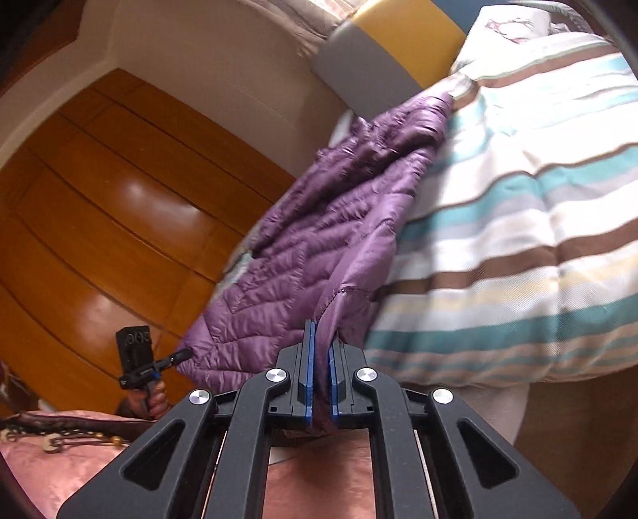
**Question:** From the camera's point of view, how much farther is pixel <269, 173> than the jacket at <319, 248>? Answer in centimetres. Roughly is fine. Just the number. It may not be in the frame, in which case answer unknown.
**Answer:** 154

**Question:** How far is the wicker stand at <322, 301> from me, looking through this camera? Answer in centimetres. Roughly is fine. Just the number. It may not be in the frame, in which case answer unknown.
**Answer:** unknown

**Question:** what depth is the striped duvet at <518, 223> at
Answer in centimetres. Roughly is fine. Just the number. It may not be in the frame, in which case answer unknown.
**Answer:** 12

